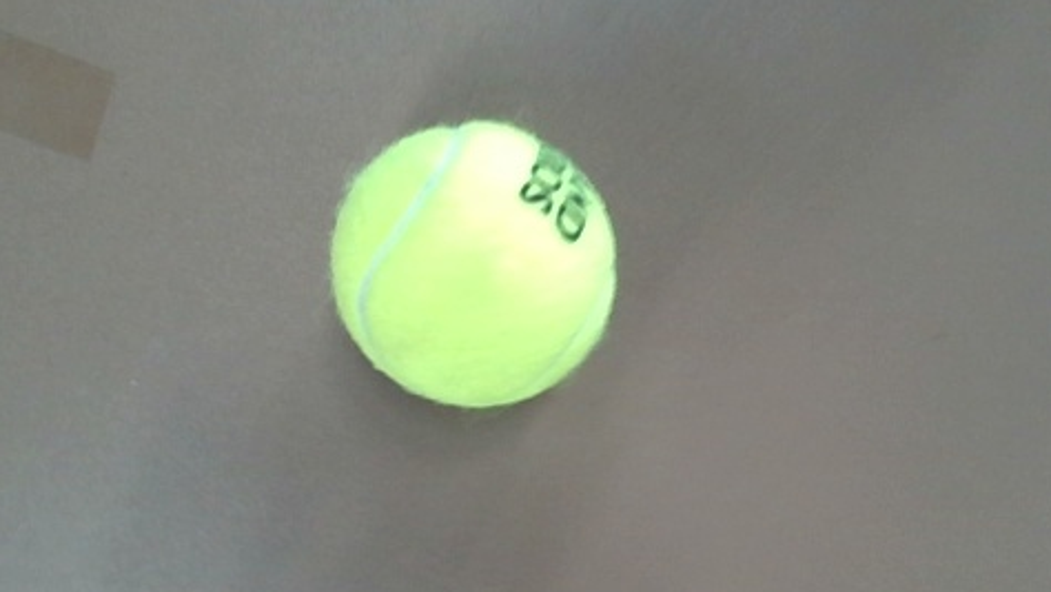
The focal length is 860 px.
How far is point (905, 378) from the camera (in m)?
0.267
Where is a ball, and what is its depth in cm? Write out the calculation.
Location: (473, 240)
Endpoints: (331, 263), (615, 263)
Apparent size = 615 - 331 = 284 px
Real size ~ 6.5 cm
Depth = focal length * real size / apparent size = 860 * 6.5 / 284 = 19.7 cm
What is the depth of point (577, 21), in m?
0.232
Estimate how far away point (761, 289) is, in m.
0.255
